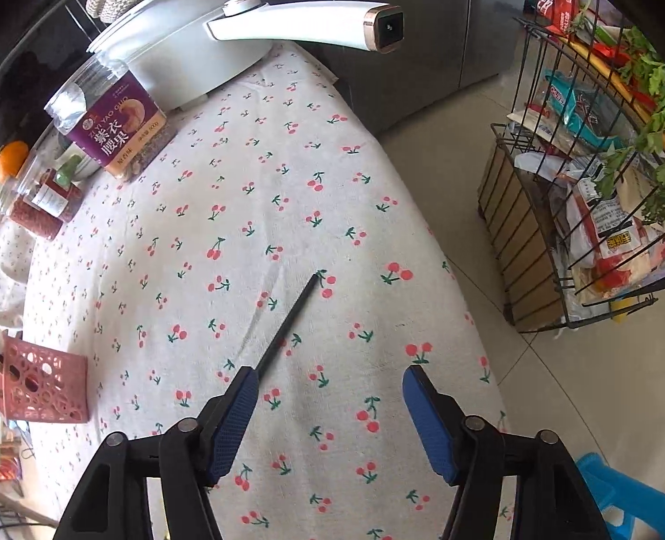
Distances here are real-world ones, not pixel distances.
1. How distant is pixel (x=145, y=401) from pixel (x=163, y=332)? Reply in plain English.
Between pixel (x=163, y=332) and pixel (x=145, y=401), the distance is 5.5 cm.
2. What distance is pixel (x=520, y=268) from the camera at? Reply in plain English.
Pixel (x=520, y=268) lies at roughly 32.2 cm from the camera.
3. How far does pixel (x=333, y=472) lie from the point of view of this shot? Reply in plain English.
From where the picture was taken, pixel (x=333, y=472) is about 11.3 cm away.
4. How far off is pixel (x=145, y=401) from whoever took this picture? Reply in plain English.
From where the picture was taken, pixel (x=145, y=401) is about 14.7 cm away.
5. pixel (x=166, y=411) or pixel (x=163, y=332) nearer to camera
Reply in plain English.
The nearer to the camera, of pixel (x=166, y=411) and pixel (x=163, y=332), is pixel (x=166, y=411).
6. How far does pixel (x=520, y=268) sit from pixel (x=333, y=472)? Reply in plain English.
Taking depth into account, pixel (x=333, y=472) and pixel (x=520, y=268) are 35.8 cm apart.
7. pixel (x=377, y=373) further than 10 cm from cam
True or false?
true
